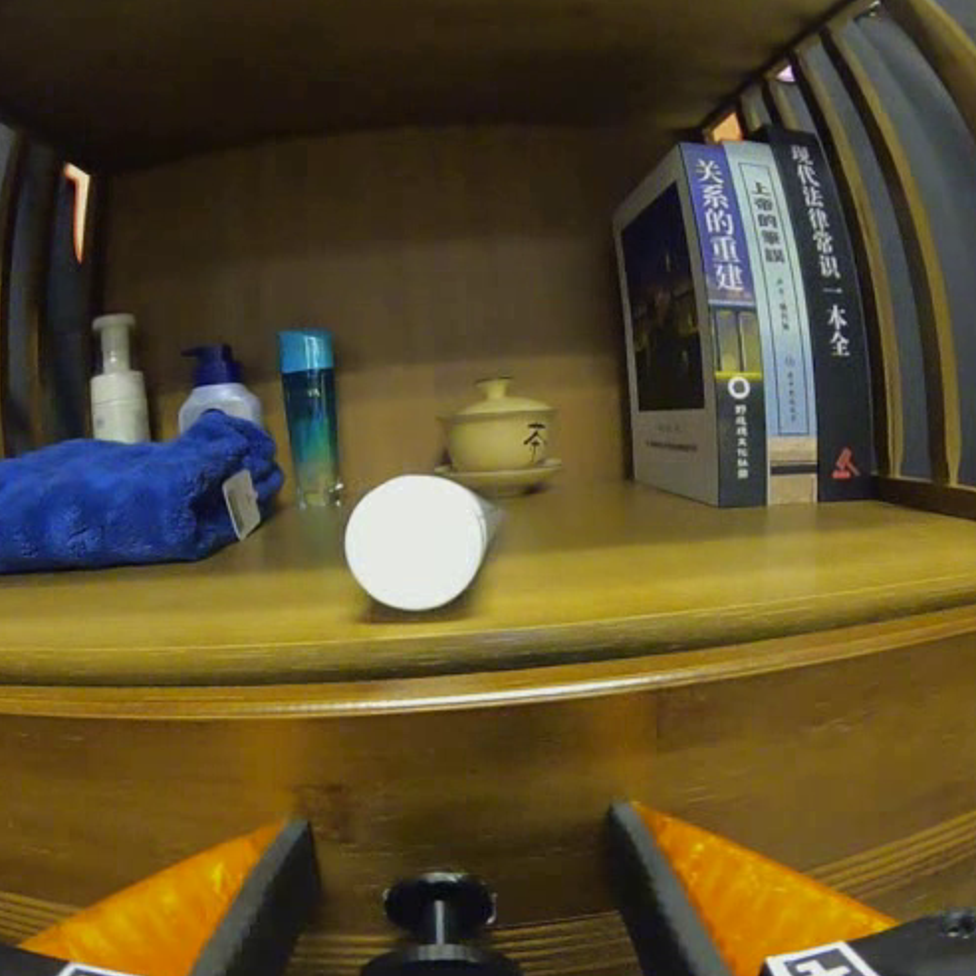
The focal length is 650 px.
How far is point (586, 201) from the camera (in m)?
0.460
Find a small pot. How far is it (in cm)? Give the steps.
Location: (500, 429)
Endpoints: (443, 424), (552, 424)
Apparent span = 552 - 443 = 109 px
Physical span ≈ 7.4 cm
Depth = focal length · physical span / apparent span = 650 · 7.4 / 109 = 44.1 cm
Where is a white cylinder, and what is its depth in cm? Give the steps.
Location: (421, 528)
Endpoints: (351, 516), (478, 567)
Apparent span = √((478 - 351)² + (567 - 516)²) = 137 px
Physical span ≈ 3.8 cm
Depth = focal length · physical span / apparent span = 650 · 3.8 / 137 = 18.0 cm
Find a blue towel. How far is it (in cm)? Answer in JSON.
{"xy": [86, 504], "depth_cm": 27.2}
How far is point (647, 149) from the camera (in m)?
0.444
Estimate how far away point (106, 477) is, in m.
0.278
